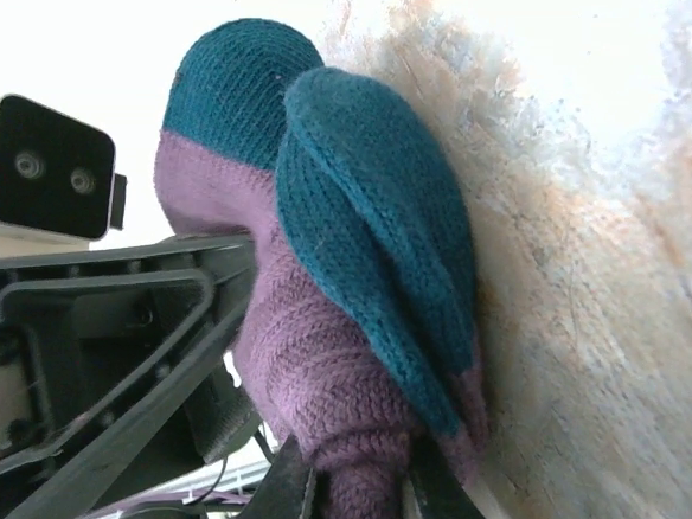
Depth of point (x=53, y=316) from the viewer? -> Approximately 11.8 centimetres
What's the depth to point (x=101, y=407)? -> Approximately 9.7 centimetres
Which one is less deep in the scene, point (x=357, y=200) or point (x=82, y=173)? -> Point (x=357, y=200)
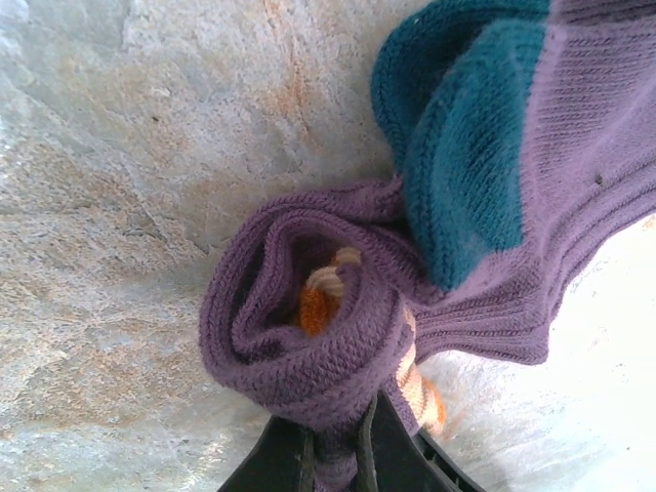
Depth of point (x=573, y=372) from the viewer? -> Approximately 21.1 centimetres
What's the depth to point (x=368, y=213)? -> Approximately 8.2 centimetres
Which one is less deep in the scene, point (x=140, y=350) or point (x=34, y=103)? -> Point (x=34, y=103)
